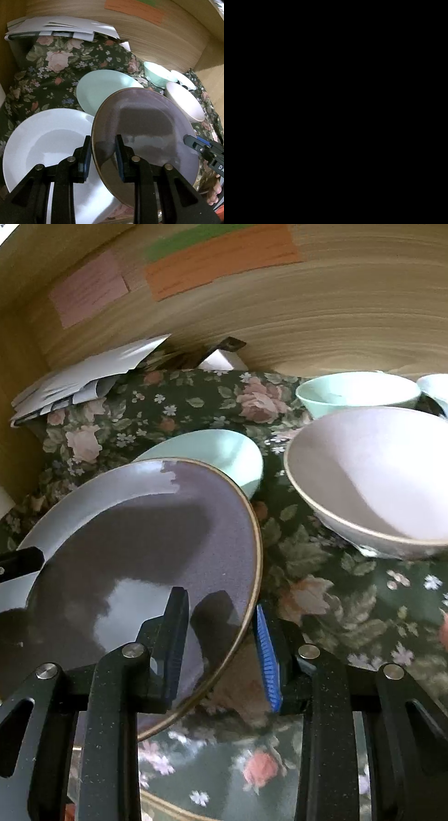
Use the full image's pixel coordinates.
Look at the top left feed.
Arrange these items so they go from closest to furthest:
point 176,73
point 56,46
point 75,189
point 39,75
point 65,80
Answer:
point 75,189 → point 56,46 → point 39,75 → point 65,80 → point 176,73

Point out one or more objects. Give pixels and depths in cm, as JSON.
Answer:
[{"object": "mint plate", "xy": [102, 90], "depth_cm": 26.7}, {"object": "large white plate", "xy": [47, 138], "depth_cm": 15.7}]

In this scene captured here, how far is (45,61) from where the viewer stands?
0.618 feet

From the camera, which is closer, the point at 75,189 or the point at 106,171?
the point at 106,171

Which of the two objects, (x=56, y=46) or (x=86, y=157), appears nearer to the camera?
(x=86, y=157)

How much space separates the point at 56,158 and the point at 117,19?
1.324ft

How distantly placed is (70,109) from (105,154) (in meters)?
0.111

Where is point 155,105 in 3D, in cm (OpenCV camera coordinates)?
(8.0, -1.1, 19.2)

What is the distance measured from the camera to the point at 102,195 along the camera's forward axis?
4.96 inches

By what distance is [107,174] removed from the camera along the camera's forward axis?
0.095 meters

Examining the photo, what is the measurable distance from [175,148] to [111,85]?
0.717ft

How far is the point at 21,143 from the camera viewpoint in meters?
0.125

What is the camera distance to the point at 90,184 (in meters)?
0.132

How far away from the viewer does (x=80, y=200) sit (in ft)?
0.371

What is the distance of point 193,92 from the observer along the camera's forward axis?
17.84 inches

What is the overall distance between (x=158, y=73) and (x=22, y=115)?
0.479 metres

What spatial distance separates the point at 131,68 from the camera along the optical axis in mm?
331

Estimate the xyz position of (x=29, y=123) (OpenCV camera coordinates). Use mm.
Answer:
(-139, 20, 145)
